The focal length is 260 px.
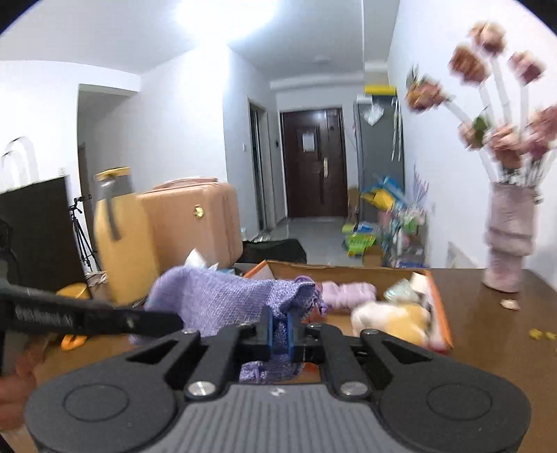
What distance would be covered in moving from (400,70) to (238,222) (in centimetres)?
264.8

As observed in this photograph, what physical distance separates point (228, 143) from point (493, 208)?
2808 mm

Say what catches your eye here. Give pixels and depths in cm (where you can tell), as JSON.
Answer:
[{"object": "plush toy", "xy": [393, 317]}, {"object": "brown table", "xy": [487, 335], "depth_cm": 28.3}]

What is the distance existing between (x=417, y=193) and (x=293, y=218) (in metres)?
2.700

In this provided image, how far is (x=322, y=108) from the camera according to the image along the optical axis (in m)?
4.139

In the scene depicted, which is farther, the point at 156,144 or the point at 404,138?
the point at 156,144

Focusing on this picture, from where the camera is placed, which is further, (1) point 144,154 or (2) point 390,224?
(1) point 144,154

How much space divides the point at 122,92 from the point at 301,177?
11.334 feet

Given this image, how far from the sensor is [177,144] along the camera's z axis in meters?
2.773

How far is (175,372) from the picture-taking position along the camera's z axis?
0.205 ft

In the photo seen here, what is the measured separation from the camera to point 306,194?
4798 millimetres

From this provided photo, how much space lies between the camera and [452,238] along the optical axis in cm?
124.5

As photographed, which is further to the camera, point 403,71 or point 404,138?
point 404,138

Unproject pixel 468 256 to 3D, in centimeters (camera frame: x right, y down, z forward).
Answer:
(91.9, 2.9, 101.9)

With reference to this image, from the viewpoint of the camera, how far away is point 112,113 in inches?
112.91

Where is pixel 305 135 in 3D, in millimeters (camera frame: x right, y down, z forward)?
(470, -2123, 4418)

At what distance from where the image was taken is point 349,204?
14.060ft

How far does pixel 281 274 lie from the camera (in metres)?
0.489
